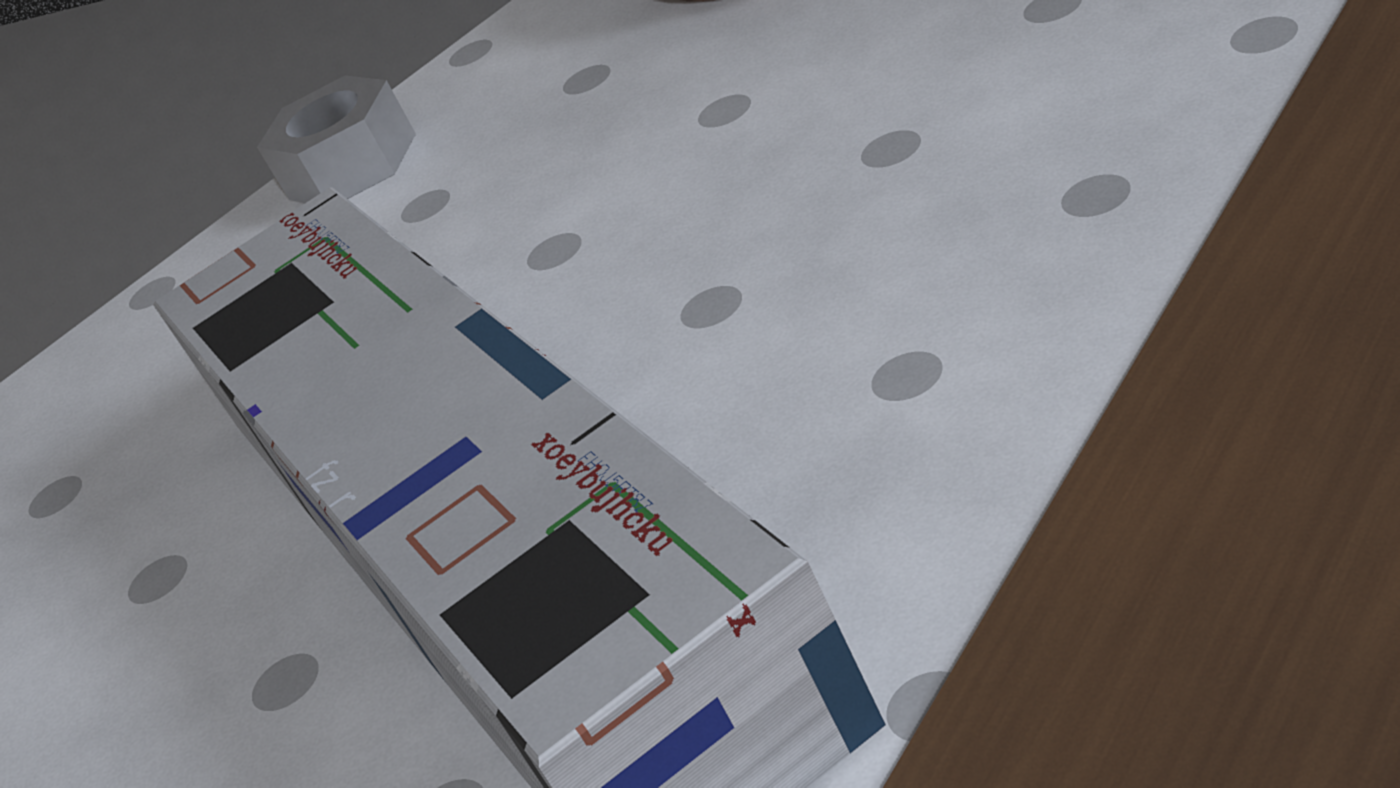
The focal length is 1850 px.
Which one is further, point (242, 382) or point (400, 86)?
point (400, 86)

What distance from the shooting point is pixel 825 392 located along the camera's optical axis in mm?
332

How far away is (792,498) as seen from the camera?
12.34 inches

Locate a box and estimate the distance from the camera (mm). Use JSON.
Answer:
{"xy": [521, 522], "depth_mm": 275}

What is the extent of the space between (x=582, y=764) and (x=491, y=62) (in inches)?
11.66

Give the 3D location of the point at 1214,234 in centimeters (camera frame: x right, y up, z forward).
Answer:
(9.0, 2.8, 32.2)

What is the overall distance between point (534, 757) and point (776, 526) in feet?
0.28

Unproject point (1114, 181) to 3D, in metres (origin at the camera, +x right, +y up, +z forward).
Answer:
(0.078, 0.040, 0.349)

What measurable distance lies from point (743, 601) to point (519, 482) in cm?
5.3

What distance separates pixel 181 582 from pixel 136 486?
0.04 meters

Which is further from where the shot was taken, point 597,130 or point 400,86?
point 400,86

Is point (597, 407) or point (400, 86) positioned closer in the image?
point (597, 407)

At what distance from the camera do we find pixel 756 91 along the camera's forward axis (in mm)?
429

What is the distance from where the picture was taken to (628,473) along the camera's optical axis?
0.901 feet

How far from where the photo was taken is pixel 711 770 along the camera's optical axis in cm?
25.2

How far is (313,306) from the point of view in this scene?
0.35 meters

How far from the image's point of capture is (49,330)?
2.51 metres

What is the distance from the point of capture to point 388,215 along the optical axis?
1.482 ft
